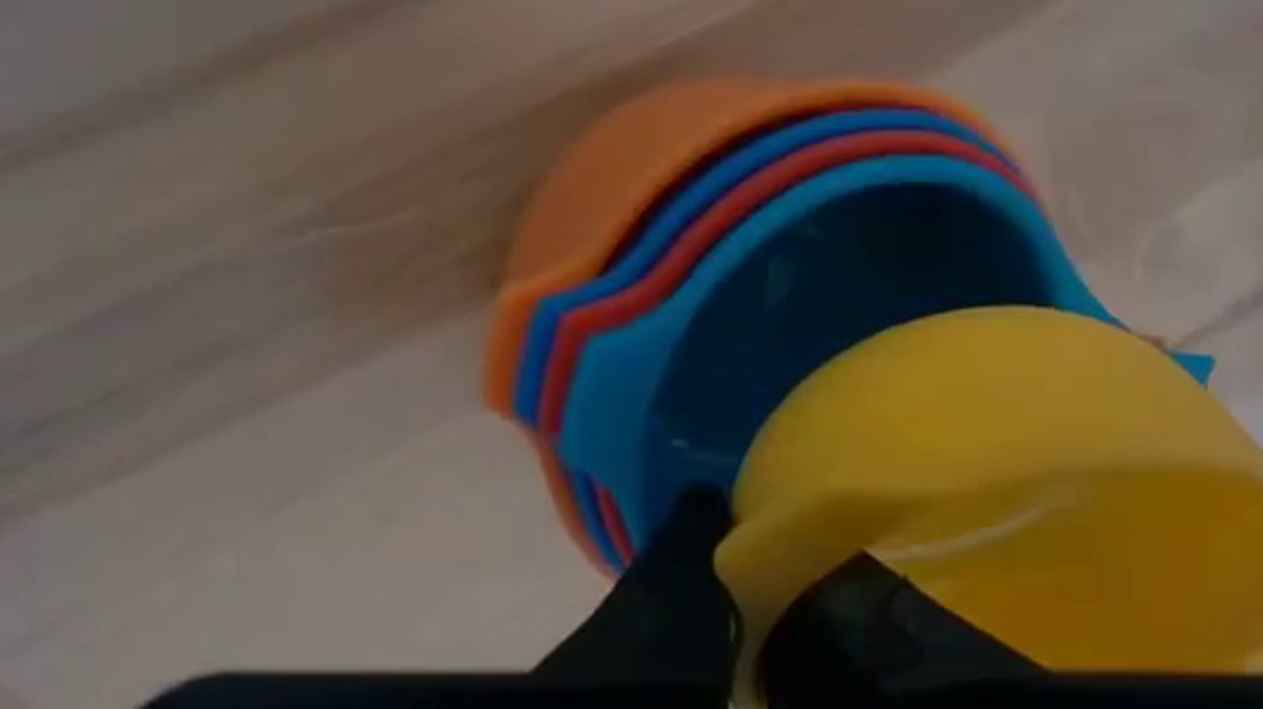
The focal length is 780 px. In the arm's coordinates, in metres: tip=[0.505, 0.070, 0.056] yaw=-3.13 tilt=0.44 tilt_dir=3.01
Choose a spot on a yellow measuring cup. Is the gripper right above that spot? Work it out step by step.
Yellow measuring cup: pixel (998, 451)
Spot straight below the gripper: (602, 378)
Error right in the picture ≈ 0.017 m
Error up in the picture ≈ 0.020 m, after correcting for the viewing angle (in raw pixels, the point is below the landing spot)
Picture right, in the arm's axes = (cos(yaw), sin(yaw)) = (cos(-3.13), sin(-3.13)) = (-1.000, -0.012)
Picture up, in the arm's axes = (-sin(yaw), cos(yaw)) = (0.012, -1.000)
Move = error right × picture right + error up × picture up = 0.017 × (-1.000, -0.012) + 0.020 × (0.012, -1.000) = (-0.017, -0.020) m
Target = tip + move = (0.505, 0.070) + (-0.017, -0.020) = (0.488, 0.050) m
Distance to move = √((-0.017)² + (-0.020)²) = 0.026 m
Lined up (within 0.02 m)? 0.026 ≥ 0.02, so no
